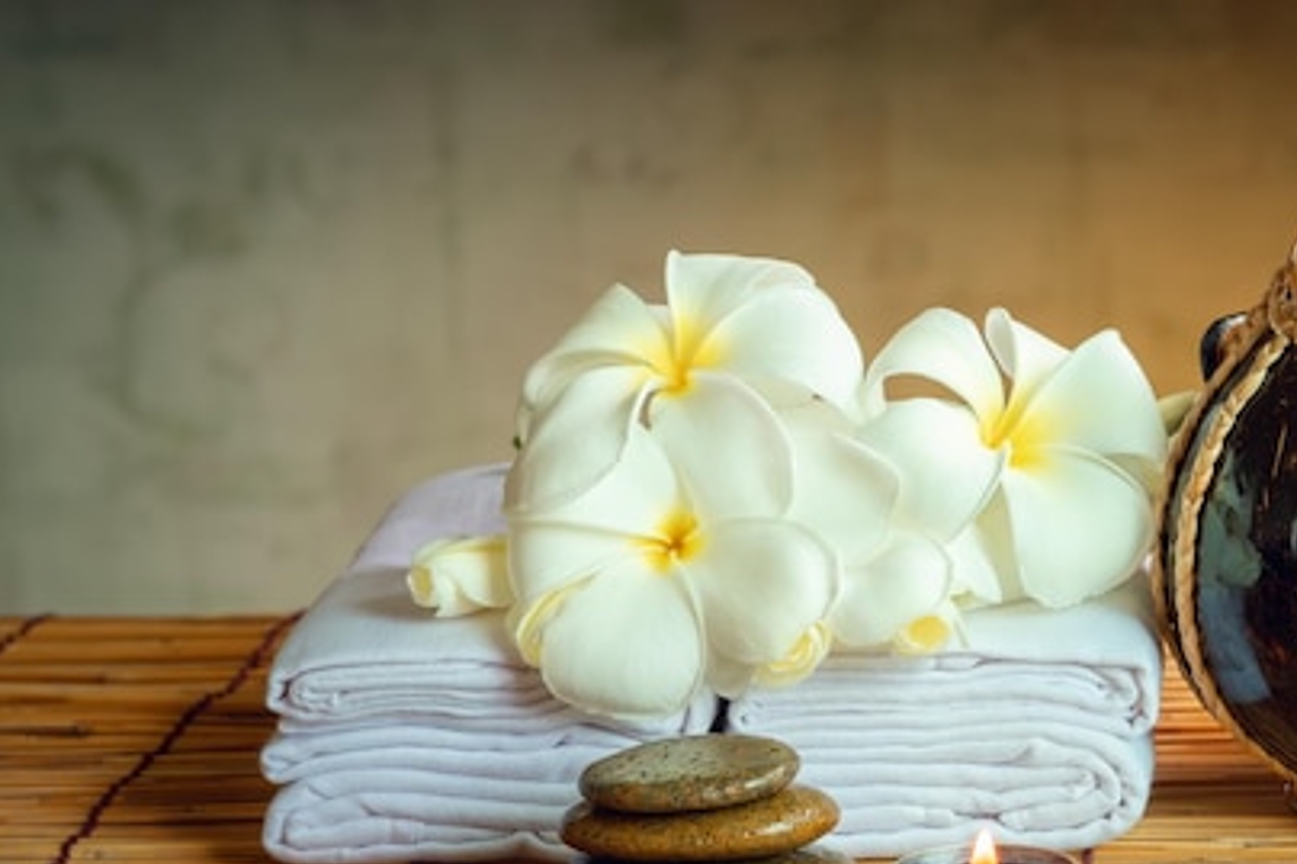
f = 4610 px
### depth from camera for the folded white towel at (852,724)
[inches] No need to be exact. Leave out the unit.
41

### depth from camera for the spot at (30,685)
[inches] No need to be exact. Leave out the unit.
47

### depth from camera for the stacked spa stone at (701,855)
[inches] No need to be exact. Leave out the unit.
38

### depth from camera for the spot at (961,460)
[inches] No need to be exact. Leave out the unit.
40

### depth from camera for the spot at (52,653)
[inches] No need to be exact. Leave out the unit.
48

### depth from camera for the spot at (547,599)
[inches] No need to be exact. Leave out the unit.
40

